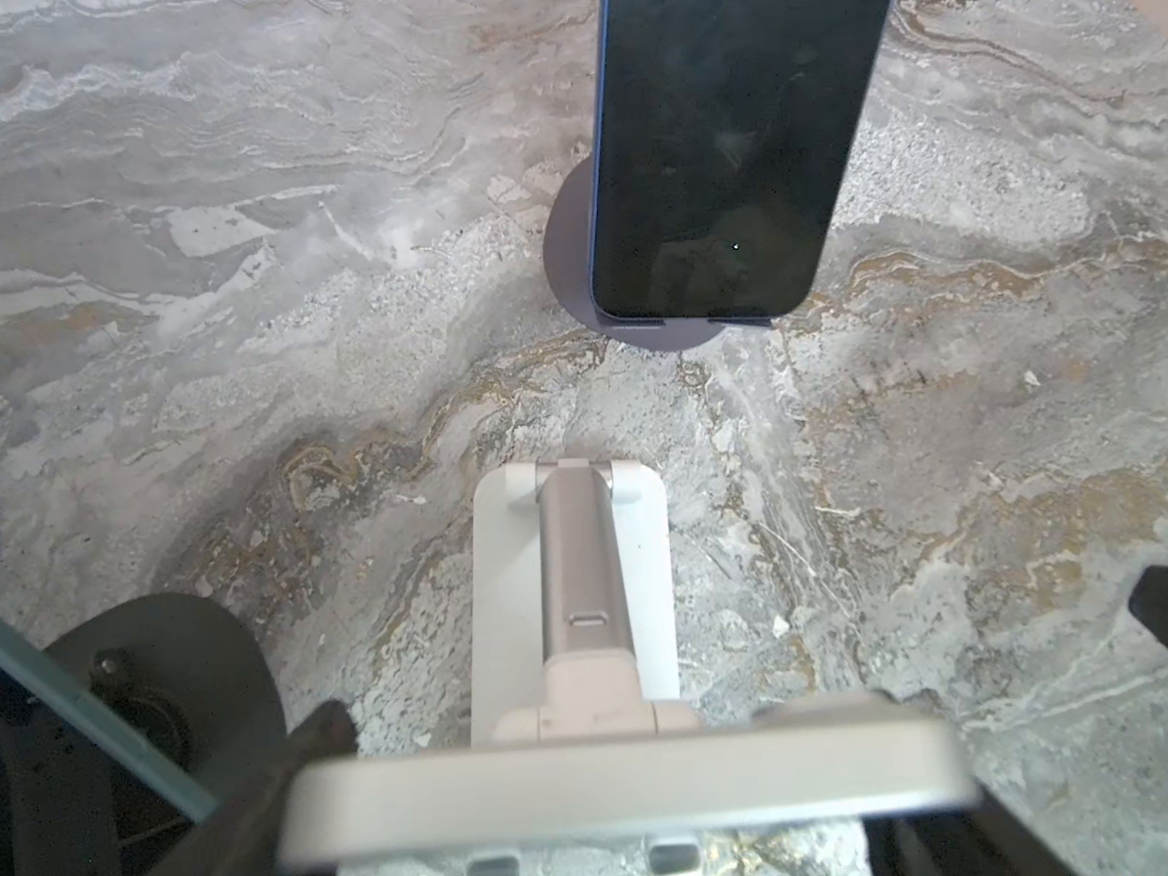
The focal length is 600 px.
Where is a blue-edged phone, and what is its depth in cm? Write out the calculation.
Position in the image: (736, 67)
Edge pixels: (596, 61), (863, 103)
Size in pixels = sqrt((863 - 596)^2 + (103 - 61)^2) = 270 px
Real size: about 7.1 cm
Distance = focal length * real size / size in pixels = 600 * 7.1 / 270 = 15.8 cm
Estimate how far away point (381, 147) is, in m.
0.242
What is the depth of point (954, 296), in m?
0.251
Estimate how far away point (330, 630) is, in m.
0.194
